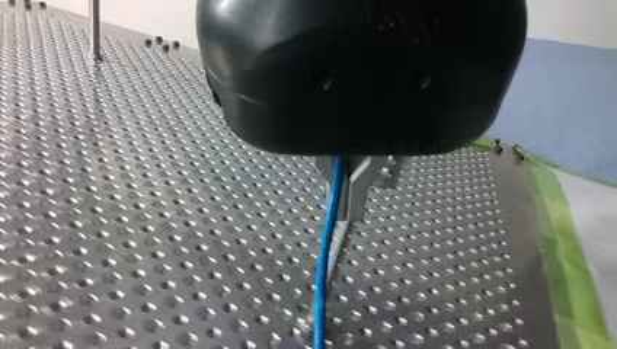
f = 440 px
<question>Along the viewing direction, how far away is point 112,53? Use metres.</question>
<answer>0.596 metres.</answer>
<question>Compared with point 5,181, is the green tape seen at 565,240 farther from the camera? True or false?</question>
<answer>True.</answer>
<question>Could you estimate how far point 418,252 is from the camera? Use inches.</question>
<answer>13.9 inches.</answer>
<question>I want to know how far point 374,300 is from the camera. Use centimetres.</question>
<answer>29.3 centimetres.</answer>
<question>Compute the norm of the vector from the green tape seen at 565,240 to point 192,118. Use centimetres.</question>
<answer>39.6 centimetres.</answer>
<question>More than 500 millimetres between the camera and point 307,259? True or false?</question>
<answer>False.</answer>
